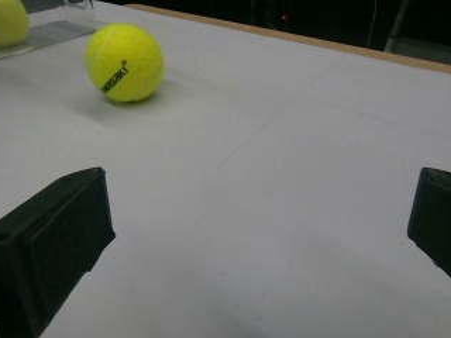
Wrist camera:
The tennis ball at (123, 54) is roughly 61 mm across.
